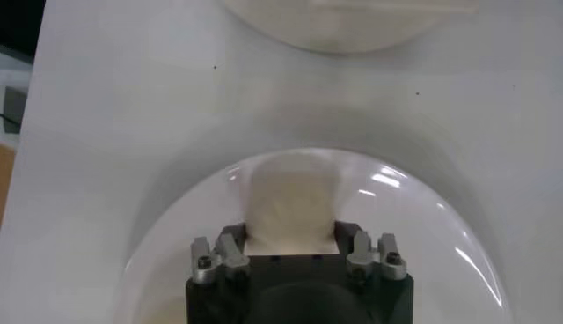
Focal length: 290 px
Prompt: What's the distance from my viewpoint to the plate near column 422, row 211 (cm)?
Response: Around 23.9 cm.

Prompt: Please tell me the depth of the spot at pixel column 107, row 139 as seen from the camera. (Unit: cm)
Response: It's about 25.6 cm away.

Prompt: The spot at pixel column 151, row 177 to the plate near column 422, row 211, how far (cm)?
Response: roughly 23.4 cm

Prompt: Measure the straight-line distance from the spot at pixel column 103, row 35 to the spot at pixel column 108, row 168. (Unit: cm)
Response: ~12.4 cm

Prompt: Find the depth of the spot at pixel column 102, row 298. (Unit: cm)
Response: 24.2 cm from the camera.

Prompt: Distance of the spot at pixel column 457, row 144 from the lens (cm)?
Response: The depth is 26.7 cm.

